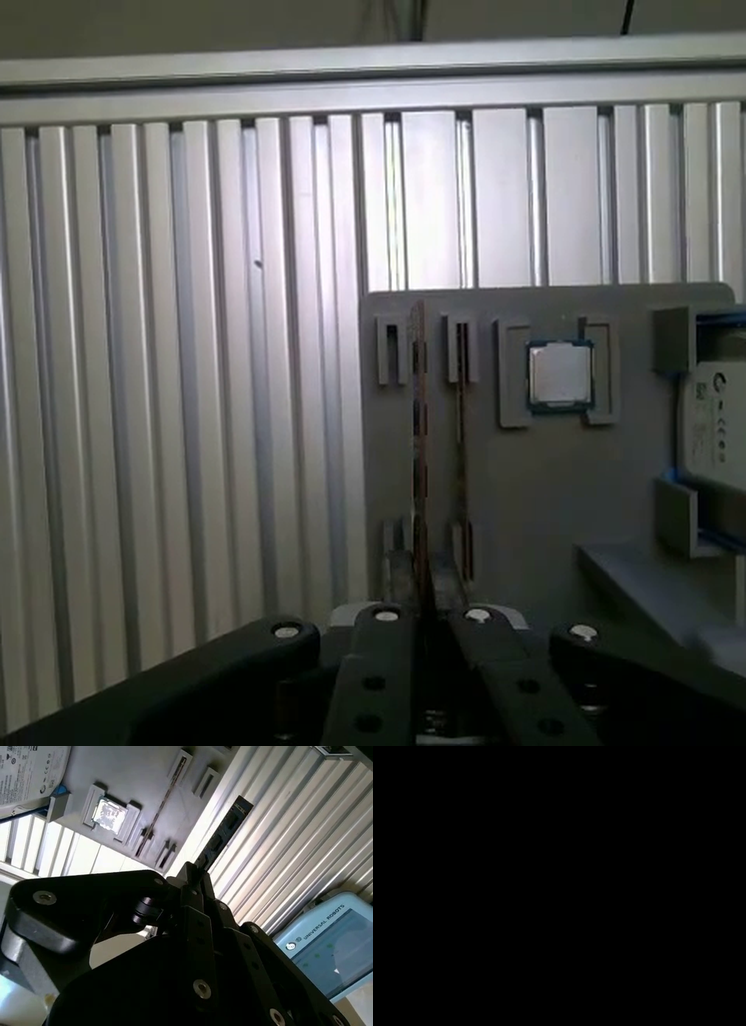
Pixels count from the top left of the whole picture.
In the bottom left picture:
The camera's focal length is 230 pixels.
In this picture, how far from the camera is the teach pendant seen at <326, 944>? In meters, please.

About 0.390 m.

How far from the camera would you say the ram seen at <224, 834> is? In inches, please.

About 5.0 in.

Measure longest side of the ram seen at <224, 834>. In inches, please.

About 1.8 in.

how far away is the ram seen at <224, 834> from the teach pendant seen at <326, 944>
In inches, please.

About 14.3 in.

